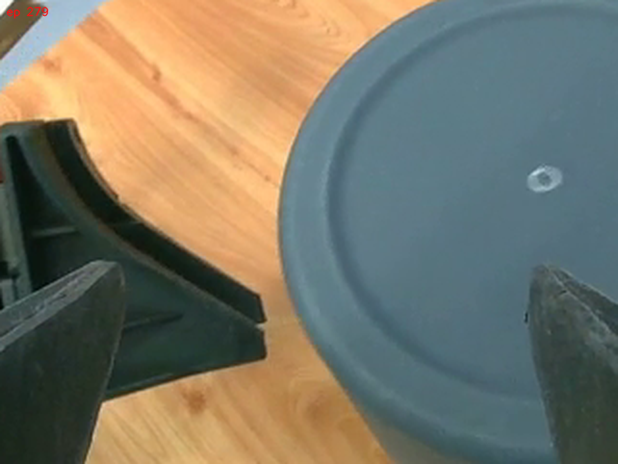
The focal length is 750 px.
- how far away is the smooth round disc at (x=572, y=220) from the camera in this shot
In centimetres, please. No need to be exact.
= 20
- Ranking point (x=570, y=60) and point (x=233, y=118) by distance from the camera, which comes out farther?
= point (x=233, y=118)
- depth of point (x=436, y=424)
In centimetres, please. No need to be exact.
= 19
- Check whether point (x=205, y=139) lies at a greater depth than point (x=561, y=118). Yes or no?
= Yes
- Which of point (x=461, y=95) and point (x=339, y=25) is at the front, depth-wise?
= point (x=461, y=95)
